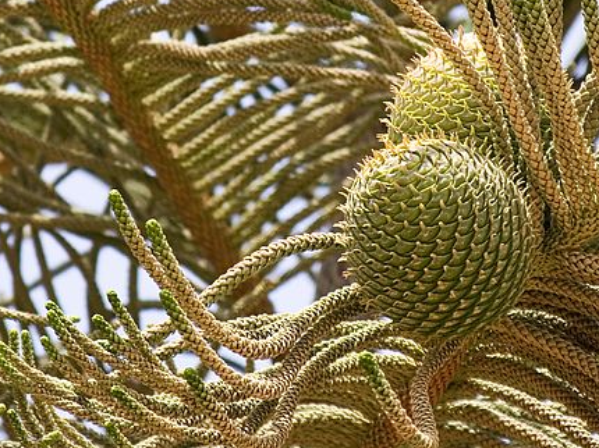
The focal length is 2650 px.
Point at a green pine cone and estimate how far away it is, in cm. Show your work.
Location: (438, 237)
Edge pixels: (382, 149), (491, 323)
Apparent size = sqrt((491 - 382)^2 + (323 - 149)^2) = 205 px
True size ≈ 10.5 cm
Distance = focal length * true size / apparent size = 2650 * 10.5 / 205 = 135.7 cm
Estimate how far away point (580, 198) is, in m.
1.390
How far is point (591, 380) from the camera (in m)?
1.455
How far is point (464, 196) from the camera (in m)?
1.336
